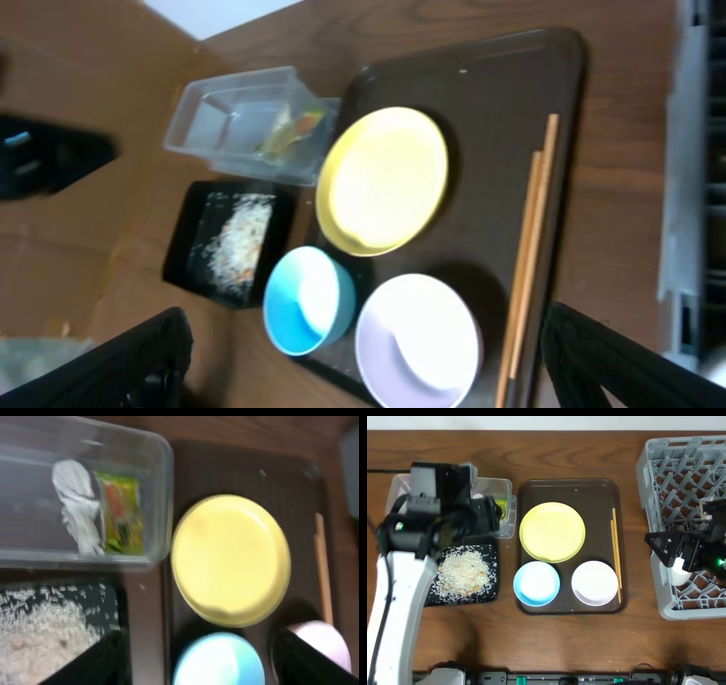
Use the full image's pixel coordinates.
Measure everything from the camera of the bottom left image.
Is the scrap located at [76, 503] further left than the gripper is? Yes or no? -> yes
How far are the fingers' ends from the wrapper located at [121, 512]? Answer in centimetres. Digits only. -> 23.4
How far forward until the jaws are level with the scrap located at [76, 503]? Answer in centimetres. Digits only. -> 20.5
